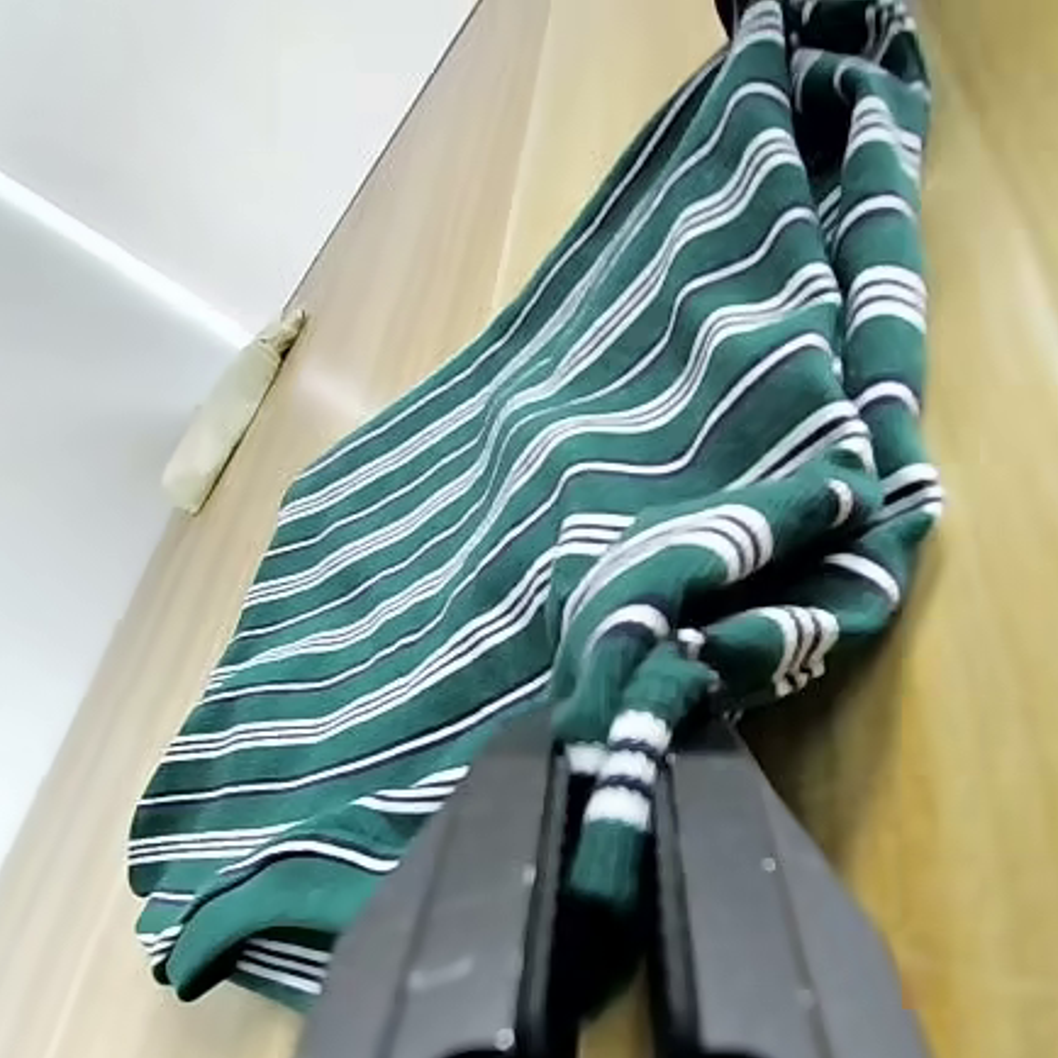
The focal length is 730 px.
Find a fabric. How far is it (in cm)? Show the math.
Position in the image: (713, 305)
Opposite edges: (186, 996), (915, 197)
Size in pixels = sqrt((915 - 186)^2 + (996 - 197)^2) = 1082 px
Actual size ≈ 20.7 cm
Depth = focal length * actual size / size in pixels = 730 * 20.7 / 1082 = 14.0 cm
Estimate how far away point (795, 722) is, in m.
0.10
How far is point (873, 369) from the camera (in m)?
0.10
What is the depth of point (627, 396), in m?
0.14
